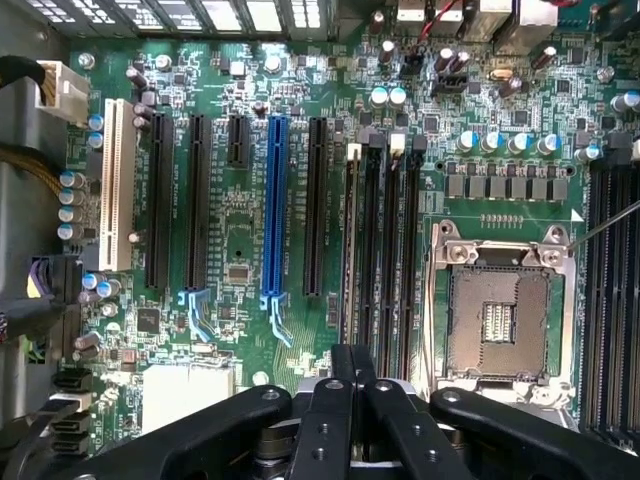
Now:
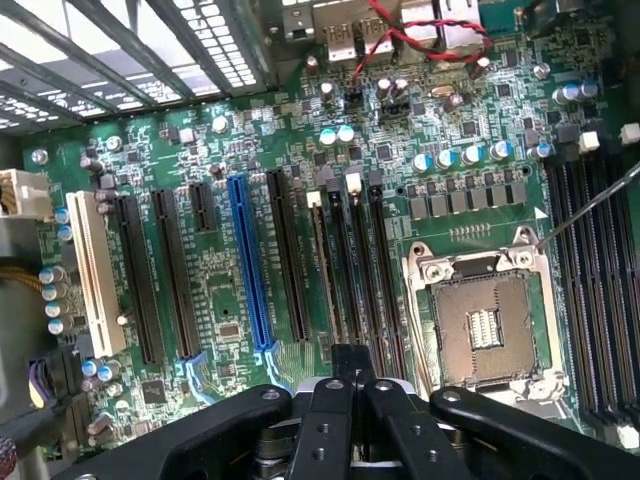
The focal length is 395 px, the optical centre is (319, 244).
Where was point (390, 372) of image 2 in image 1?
[394, 348]
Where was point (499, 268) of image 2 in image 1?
[525, 263]
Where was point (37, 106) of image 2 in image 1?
[98, 2]
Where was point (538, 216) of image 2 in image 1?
[574, 218]
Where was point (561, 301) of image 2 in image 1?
[581, 310]
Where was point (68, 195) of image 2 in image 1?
[107, 101]
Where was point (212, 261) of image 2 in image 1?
[236, 199]
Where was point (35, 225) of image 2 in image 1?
[66, 128]
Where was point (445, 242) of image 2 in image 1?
[474, 226]
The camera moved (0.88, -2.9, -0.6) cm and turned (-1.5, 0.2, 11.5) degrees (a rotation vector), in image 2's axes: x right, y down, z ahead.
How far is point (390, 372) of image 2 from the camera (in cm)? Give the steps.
Same point in image 1: (394, 348)
Lens distortion: small
Without the rotation = (394, 348) rotated by (1.5, -0.2, -11.5) degrees = (410, 320)
Disparity in y = 320 - 372 = -52 px
Pixels from centre = 320 - 244 = 76 px
Depth = (focal length * move down - pixels from centre * move ahead) / disparity = (395 * (-2.9) - 76 * (-0.6)) / (-52) = (-1145.5 - (-45.6)) / (-52) = -1099.9 / (-52) = 21.2 cm
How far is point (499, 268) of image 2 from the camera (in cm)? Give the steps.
Same point in image 1: (525, 263)
Lens distortion: small
Without the rotation = (525, 263) rotated by (1.5, -0.2, -11.5) degrees = (522, 211)
Disparity in y = 211 - 268 = -57 px
Pixels from centre = 211 - 244 = -33 px
Depth = (focal length * move down - pixels from centre * move ahead) / disparity = (395 * (-2.9) - (-33) * (-0.6)) / (-57) = (-1145.5 - 19.8) / (-57) = -1165.3 / (-57) = 20.4 cm
